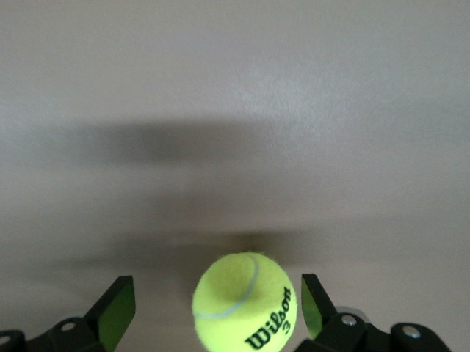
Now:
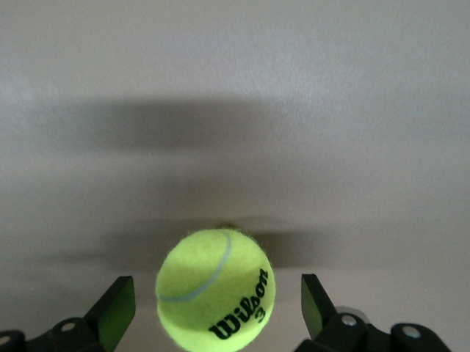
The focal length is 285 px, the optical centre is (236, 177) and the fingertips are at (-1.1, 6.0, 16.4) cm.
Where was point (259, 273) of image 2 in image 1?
[284, 290]
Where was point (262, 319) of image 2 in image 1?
[288, 331]
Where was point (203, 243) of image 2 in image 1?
[234, 265]
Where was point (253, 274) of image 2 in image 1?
[279, 292]
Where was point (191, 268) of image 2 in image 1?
[226, 288]
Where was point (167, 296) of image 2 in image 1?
[205, 314]
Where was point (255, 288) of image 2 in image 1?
[282, 304]
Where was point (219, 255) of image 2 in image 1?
[250, 276]
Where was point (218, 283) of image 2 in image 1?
[251, 301]
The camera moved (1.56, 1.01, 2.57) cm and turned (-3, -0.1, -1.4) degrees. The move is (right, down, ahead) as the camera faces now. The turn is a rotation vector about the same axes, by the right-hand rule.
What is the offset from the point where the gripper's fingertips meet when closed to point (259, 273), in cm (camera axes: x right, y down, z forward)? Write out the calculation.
Same point in image 1: (284, 290)
Lens distortion: small
With the camera's turn undone = (284, 290) rotated by (3, 0.1, 1.4) degrees = (281, 274)
Shift in x = 281 - 259 = 22 px
Pixels from centre = 281 - 236 = 45 px
Depth = (focal length · move right - pixels from centre · move ahead) / shift = (285 · 1.56 - 45 · 2.57) / 22 = (444.6 - 115.65) / 22 = 328.95 / 22 = 15.0 cm
Right of the camera = (x - centre x) · depth / focal length = (259 - 236) · 15.0 / 285 = 1.2 cm
Down from the camera = (y - centre y) · depth / focal length = (273 - 177) · 15.0 / 285 = 5.1 cm
From the fingertips = (right, down, depth) - fingertips = (1.2, 5.1, 15.0) - (-1.1, 6.0, 16.4) = (2.3, -0.9, -1.4) cm
Between the fingers? maybe
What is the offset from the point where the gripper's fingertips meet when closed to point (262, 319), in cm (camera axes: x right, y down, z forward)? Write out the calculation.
Same point in image 1: (288, 331)
Lens distortion: small
With the camera's turn undone = (288, 331) rotated by (3, 0.1, 1.4) degrees = (284, 313)
Shift in x = 284 - 262 = 22 px
Pixels from centre = 284 - 236 = 48 px
Depth = (focal length · move right - pixels from centre · move ahead) / shift = (285 · 1.56 - 48 · 2.57) / 22 = (444.6 - 123.36) / 22 = 321.24 / 22 = 14.6 cm
Right of the camera = (x - centre x) · depth / focal length = (262 - 236) · 14.6 / 285 = 1.3 cm
Down from the camera = (y - centre y) · depth / focal length = (319 - 177) · 14.6 / 285 = 7.3 cm
From the fingertips = (right, down, depth) - fingertips = (1.3, 7.3, 14.6) - (-1.1, 6.0, 16.4) = (2.4, 1.3, -1.8) cm
Between the fingers? maybe
